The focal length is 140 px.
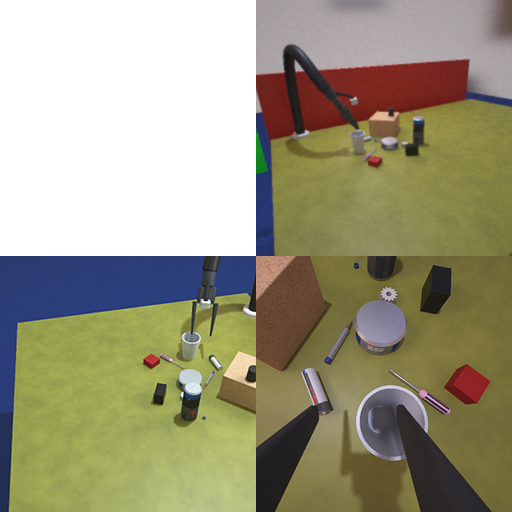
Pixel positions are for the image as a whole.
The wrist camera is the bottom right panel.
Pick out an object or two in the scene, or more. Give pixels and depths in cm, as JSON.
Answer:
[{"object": "box", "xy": [259, 303], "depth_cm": 12.9}, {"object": "gear", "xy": [389, 294], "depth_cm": 25.7}, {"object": "can", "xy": [380, 327], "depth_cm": 21.2}, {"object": "battery", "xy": [315, 391], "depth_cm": 18.6}, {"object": "screwdriver", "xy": [427, 397], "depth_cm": 22.2}, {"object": "block", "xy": [467, 384], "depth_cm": 22.5}]

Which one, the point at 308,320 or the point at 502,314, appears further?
the point at 502,314

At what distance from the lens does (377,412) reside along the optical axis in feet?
0.69

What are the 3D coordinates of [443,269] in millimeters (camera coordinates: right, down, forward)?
(99, -195, 246)

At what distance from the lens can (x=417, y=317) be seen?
10.63 inches

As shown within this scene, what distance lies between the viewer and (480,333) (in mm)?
284

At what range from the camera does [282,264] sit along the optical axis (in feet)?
0.46

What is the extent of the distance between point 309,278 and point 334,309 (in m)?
0.07

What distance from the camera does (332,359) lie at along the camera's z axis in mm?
223

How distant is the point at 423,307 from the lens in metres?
0.26

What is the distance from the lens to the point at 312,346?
0.22m

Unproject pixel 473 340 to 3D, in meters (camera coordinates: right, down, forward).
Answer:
(0.164, -0.080, 0.277)

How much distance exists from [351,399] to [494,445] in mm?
235

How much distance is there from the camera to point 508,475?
0.23 metres

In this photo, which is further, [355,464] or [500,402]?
[500,402]

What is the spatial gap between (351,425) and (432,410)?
13.2 cm

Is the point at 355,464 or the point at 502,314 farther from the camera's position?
the point at 502,314

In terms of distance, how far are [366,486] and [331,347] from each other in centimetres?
22.0
